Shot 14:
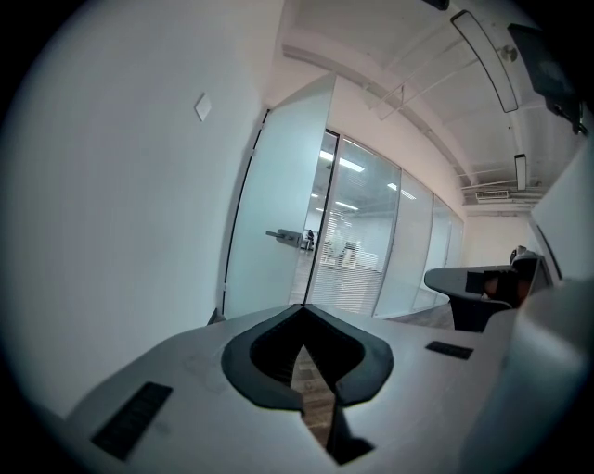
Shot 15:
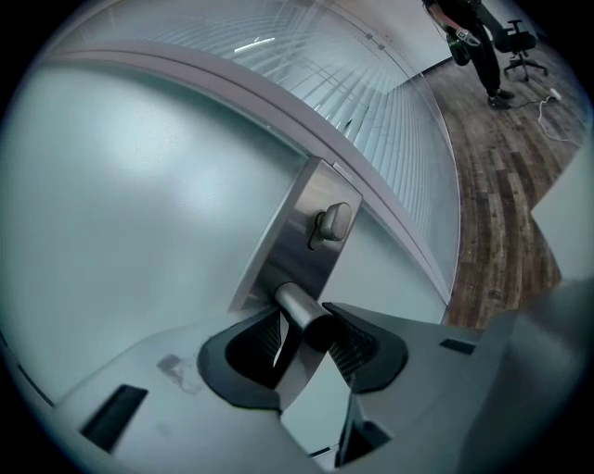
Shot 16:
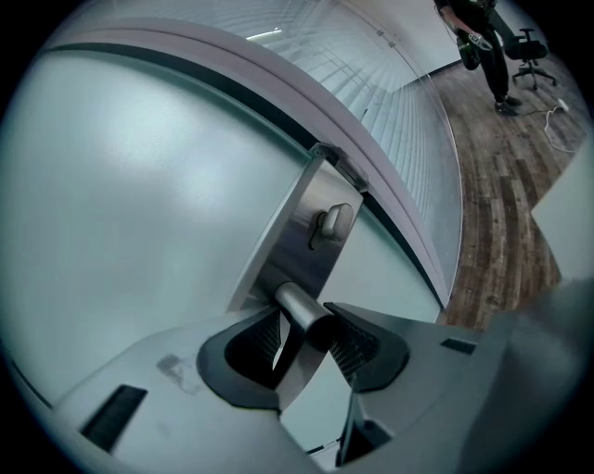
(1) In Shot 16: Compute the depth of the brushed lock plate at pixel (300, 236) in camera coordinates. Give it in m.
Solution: Its depth is about 0.12 m.
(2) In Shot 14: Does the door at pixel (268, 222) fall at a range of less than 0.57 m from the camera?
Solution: No
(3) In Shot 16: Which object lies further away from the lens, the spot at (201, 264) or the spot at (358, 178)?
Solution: The spot at (358, 178) is further.
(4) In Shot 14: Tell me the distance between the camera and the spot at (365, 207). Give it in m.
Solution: Estimated at 1.63 m.
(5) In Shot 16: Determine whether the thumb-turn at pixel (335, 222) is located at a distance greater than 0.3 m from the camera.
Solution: No
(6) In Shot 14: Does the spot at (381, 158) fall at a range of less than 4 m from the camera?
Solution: Yes
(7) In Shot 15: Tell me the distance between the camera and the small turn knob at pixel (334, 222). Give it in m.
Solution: About 0.11 m from the camera.
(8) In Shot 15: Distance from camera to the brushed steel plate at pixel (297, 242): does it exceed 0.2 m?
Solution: No
